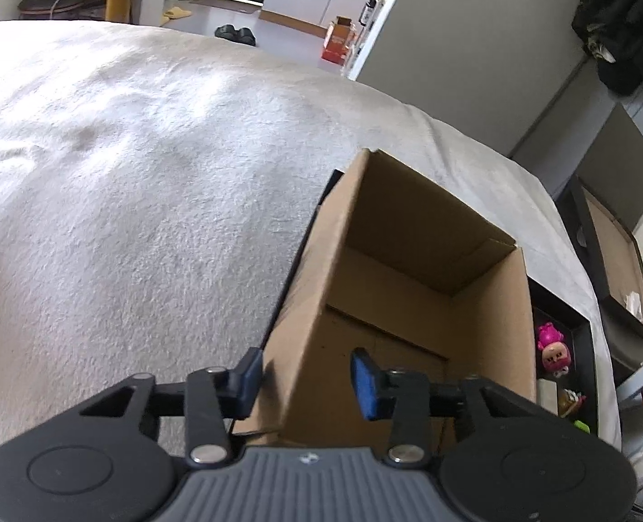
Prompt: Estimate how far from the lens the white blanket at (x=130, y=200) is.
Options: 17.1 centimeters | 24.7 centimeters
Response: 24.7 centimeters

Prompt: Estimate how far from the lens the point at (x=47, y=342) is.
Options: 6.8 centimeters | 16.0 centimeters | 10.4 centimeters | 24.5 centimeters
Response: 16.0 centimeters

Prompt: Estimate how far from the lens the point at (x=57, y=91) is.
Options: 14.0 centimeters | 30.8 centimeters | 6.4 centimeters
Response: 30.8 centimeters

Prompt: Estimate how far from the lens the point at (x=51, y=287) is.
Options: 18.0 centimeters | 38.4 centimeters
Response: 18.0 centimeters

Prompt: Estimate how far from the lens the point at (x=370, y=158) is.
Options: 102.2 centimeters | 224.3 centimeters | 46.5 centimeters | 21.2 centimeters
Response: 21.2 centimeters

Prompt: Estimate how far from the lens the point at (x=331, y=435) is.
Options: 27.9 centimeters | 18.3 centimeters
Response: 18.3 centimeters

